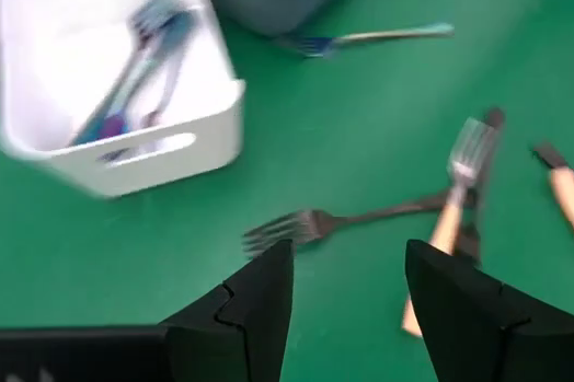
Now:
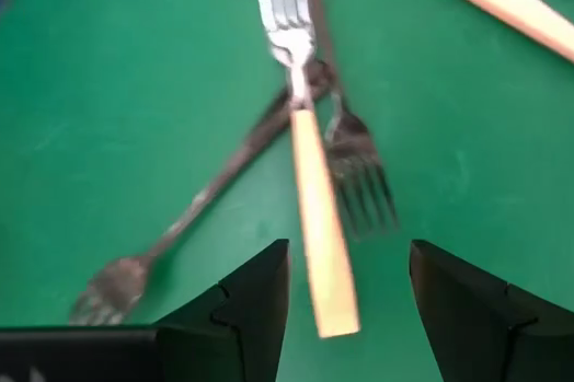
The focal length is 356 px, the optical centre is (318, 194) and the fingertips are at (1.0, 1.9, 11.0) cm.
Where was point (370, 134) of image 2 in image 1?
[480, 244]
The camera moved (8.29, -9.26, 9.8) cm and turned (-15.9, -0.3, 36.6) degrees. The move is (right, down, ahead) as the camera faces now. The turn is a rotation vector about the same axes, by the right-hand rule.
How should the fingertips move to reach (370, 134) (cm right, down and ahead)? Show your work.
Match in image 1: (480, 244)
Lens distortion: small
With the camera's turn undone = (480, 244) rotated by (15.9, 0.3, -36.6) degrees = (455, 39)
Disparity in y = 39 - 134 = -95 px
Pixels from centre = 39 - 194 = -155 px
Depth = (focal length * move down - pixels from centre * move ahead) / disparity = (356 * (-9.26) - (-155) * 9.8) / (-95) = (-3296.56 - (-1519)) / (-95) = -1777.56 / (-95) = 18.7 cm
Right of the camera = (x - centre x) * depth / focal length = (370 - 318) * 18.7 / 356 = 2.7 cm
Down from the camera = (y - centre y) * depth / focal length = (134 - 194) * 18.7 / 356 = -3.2 cm
Offset = (right, down, depth) - fingertips = (2.7, -3.2, 18.7) - (1.0, 1.9, 11.0) = (1.7, -5.1, 7.7) cm
Between the fingers? no
